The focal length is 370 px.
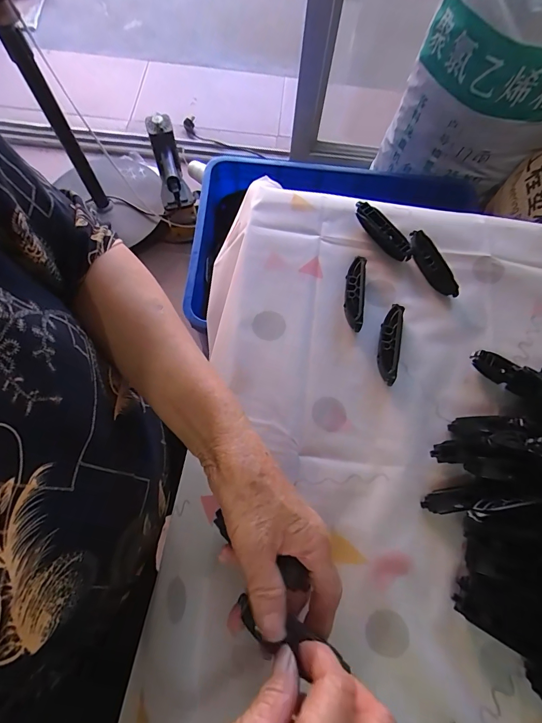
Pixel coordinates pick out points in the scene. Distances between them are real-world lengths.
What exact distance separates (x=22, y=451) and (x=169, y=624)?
19.0 cm

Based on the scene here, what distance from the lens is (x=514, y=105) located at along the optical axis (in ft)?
2.14

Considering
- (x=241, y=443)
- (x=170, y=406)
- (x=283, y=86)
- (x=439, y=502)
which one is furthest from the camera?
(x=283, y=86)

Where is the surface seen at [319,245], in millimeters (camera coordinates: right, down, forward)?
(52, -126, 402)

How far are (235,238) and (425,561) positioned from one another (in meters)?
0.36

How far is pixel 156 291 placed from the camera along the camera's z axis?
1.009ft

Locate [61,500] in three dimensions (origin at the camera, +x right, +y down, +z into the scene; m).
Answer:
(-0.137, 0.091, 0.247)

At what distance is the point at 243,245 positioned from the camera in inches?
15.70

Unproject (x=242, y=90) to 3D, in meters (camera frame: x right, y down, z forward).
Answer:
(-0.097, -0.939, 1.272)

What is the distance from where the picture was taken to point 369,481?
32.5 cm

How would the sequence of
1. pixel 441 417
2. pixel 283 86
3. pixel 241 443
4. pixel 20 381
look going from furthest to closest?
1. pixel 283 86
2. pixel 441 417
3. pixel 241 443
4. pixel 20 381

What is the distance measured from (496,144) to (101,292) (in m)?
0.81

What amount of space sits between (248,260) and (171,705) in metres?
0.38

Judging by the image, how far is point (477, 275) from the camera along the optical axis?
39.4cm

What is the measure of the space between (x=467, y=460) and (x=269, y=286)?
24.1 cm

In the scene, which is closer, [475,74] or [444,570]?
[444,570]

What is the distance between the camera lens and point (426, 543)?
12.30 inches

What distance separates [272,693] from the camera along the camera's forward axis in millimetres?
210

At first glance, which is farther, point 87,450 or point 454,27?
point 454,27

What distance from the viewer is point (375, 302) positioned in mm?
382

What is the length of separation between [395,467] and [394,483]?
0.044ft

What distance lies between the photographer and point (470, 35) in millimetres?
595

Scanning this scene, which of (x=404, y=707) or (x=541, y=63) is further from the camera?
(x=541, y=63)
